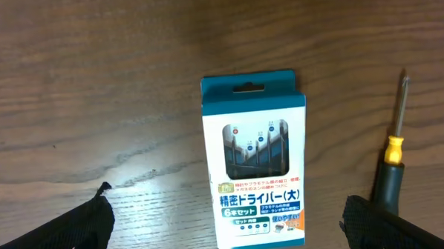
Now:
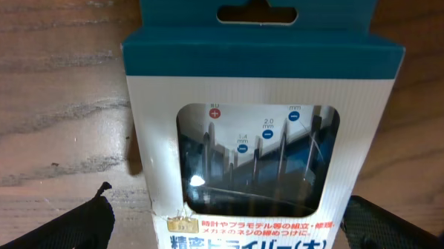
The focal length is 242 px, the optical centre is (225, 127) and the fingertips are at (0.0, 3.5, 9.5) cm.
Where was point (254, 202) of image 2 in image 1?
[258, 173]
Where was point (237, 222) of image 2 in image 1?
[252, 182]
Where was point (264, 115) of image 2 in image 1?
[257, 130]
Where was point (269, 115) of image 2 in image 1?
[260, 129]
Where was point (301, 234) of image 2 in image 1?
[284, 186]
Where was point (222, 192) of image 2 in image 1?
[243, 168]
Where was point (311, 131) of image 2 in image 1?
[280, 135]
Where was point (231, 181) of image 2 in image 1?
[246, 164]
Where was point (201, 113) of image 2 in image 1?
[229, 132]
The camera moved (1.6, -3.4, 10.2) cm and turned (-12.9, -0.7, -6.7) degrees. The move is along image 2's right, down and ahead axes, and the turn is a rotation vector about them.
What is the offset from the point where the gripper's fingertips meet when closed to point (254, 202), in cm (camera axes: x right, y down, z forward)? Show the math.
In image 1: (258, 173)
Lens distortion: small
Corrected for the turn = (258, 173) rotated by (12.9, 0.7, 6.7) degrees = (258, 122)
Parallax in y = 122 − 202 = -80 px
Pixels from centre = 122 − 127 = -5 px
Depth = (focal length × move down − pixels from centre × move ahead) / parallax = (242 × (-3.4) − (-5) × 10.2) / (-80) = (-822.8 − (-51)) / (-80) = -771.8 / (-80) = 9.6 cm
Right of the camera = (x − centre x) × depth / focal length = (254 − 225) × 9.6 / 242 = 1.2 cm
Down from the camera = (y − centre y) × depth / focal length = (202 − 127) × 9.6 / 242 = 3.0 cm
From the fingertips = (right, down, depth) − fingertips = (1.2, 3.0, 9.6) − (0.0, 3.5, 9.5) = (1.2, -0.5, 0.1) cm
Would the fingertips close on that exact spot? yes
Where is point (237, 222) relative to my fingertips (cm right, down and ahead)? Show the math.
In image 1: (252, 182)
Lens distortion: small
Corrected for the turn = (252, 182) rotated by (12.9, 0.7, 6.7) degrees = (251, 130)
Parallax in y = 130 − 222 = -92 px
Pixels from centre = 130 − 127 = 3 px
Depth = (focal length × move down − pixels from centre × move ahead) / parallax = (242 × (-3.4) − 3 × 10.2) / (-92) = (-822.8 − 30.6) / (-92) = -853.4 / (-92) = 9.3 cm
Right of the camera = (x − centre x) × depth / focal length = (237 − 225) × 9.3 / 242 = 0.5 cm
Down from the camera = (y − centre y) × depth / focal length = (222 − 127) × 9.3 / 242 = 3.7 cm
From the fingertips = (right, down, depth) − fingertips = (0.5, 3.7, 9.3) − (0.0, 3.5, 9.5) = (0.5, 0.2, -0.2) cm
Would the fingertips close on that exact spot? yes
